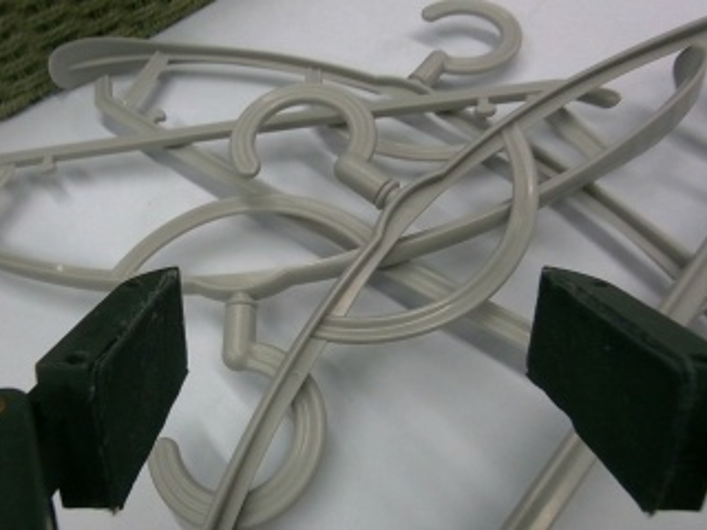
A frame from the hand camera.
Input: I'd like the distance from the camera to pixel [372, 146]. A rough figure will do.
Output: Pixel [372, 146] sits about 20 cm away.
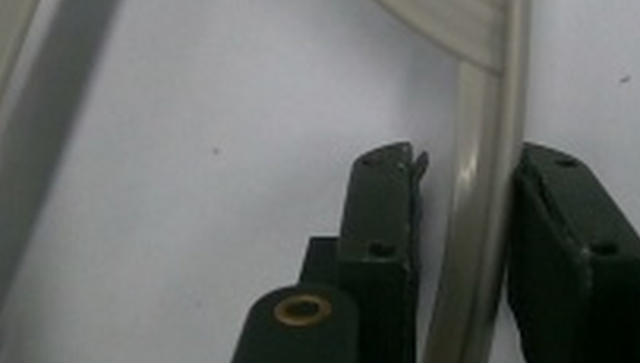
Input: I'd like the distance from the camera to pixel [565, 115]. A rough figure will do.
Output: Pixel [565, 115] sits about 11 cm away.
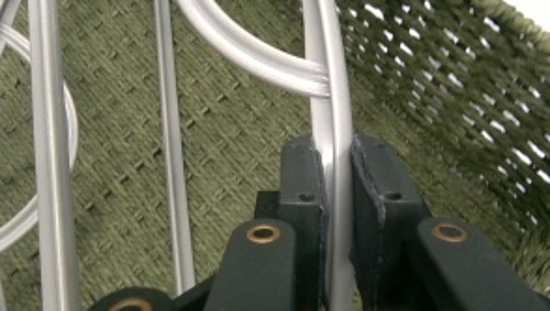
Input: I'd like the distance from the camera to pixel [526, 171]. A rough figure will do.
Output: Pixel [526, 171] sits about 19 cm away.
